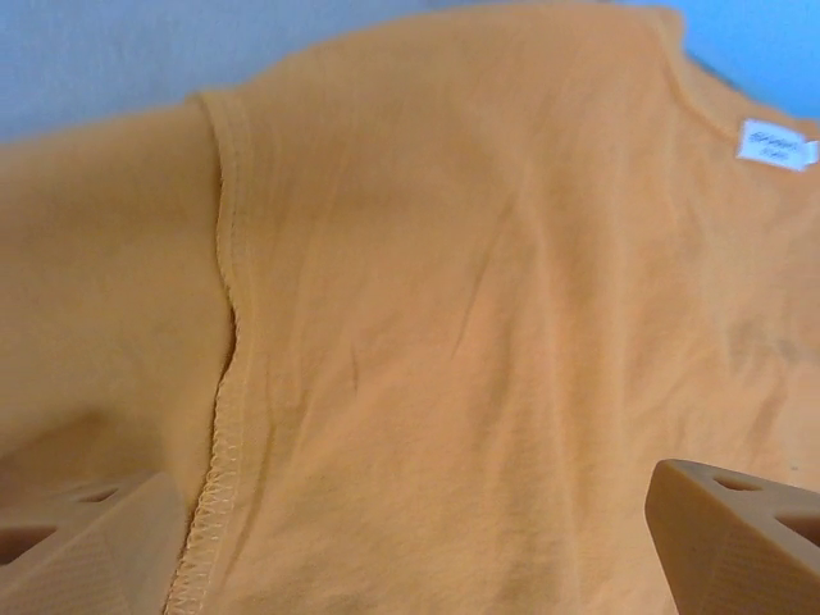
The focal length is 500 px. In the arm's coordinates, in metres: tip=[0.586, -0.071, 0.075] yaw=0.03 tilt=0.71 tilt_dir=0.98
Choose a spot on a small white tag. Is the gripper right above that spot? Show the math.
Small white tag: pixel (770, 144)
Where the gripper would land: (329, 445)
Error right in the image ~ 0.215 m
Error up in the image ~ 0.128 m
Image right, in the arm's axes = (cos(yaw), sin(yaw)) = (cos(0.03), sin(0.03)) = (1.000, 0.030)
Image up, in the arm's axes = (-sin(yaw), cos(yaw)) = (-0.030, 1.000)
Move = error right * image right + error up * image up = 0.215 * (1.000, 0.030) + 0.128 * (-0.030, 1.000) = (0.211, 0.134) m
Goal = tip + move = (0.586, -0.071) + (0.211, 0.134) = (0.797, 0.063) m
Distance to move = sqrt(0.211**2 + 0.134**2) = 0.250 m
Lined up (within 0.02 m)? 0.250 >= 0.02, so no
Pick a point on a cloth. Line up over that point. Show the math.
Cloth: pixel (516, 285)
Where the gripper would land: (329, 445)
Error right in the image ~ 0.063 m
Error up in the image ~ 0.049 m
Image right, in the arm's axes = (cos(yaw), sin(yaw)) = (cos(0.03), sin(0.03)) = (1.000, 0.030)
Image up, in the arm's axes = (-sin(yaw), cos(yaw)) = (-0.030, 1.000)
Move = error right * image right + error up * image up = 0.063 * (1.000, 0.030) + 0.049 * (-0.030, 1.000) = (0.062, 0.051) m
Goal = tip + move = (0.586, -0.071) + (0.062, 0.051) = (0.648, -0.020) m
Distance to move = sqrt(0.062**2 + 0.051**2) = 0.080 m
Lined up before moving (within 0.02 m)? 0.080 >= 0.02, so no
